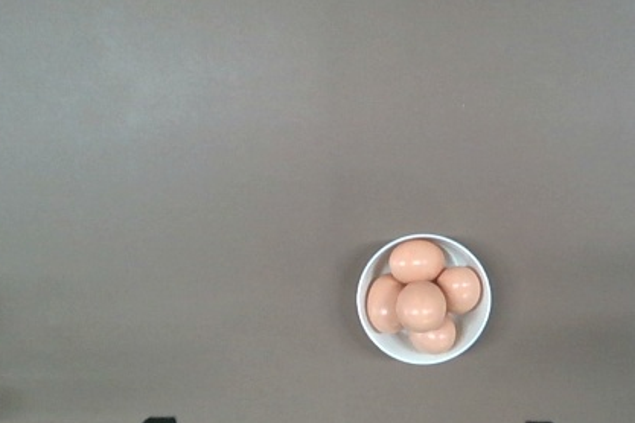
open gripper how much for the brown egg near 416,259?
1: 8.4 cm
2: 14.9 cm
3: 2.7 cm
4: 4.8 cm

4

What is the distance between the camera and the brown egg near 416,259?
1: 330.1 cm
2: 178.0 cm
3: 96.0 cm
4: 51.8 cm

4

